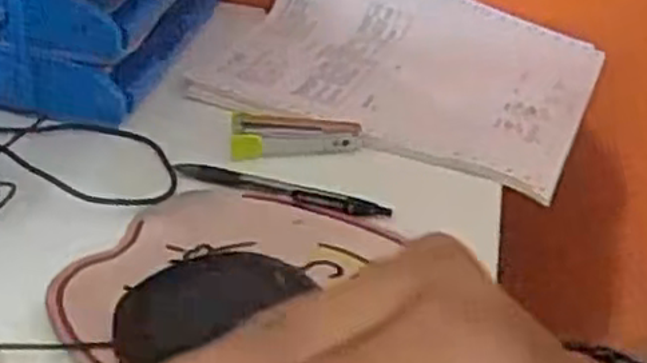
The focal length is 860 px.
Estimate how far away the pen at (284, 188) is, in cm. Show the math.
Opposite edges: (174, 167), (391, 215)
Real size parallel to the image plane ≈ 14.4 cm
Apparent size = √((391 - 174)² + (215 - 167)²) = 222 px
Depth = focal length × real size / apparent size = 860 × 14.4 / 222 = 55.8 cm
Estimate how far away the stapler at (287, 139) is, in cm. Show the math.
Opposite edges: (231, 135), (361, 135)
Real size parallel to the image plane ≈ 9.2 cm
Apparent size = 361 - 231 = 130 px
Depth = focal length × real size / apparent size = 860 × 9.2 / 130 = 60.9 cm
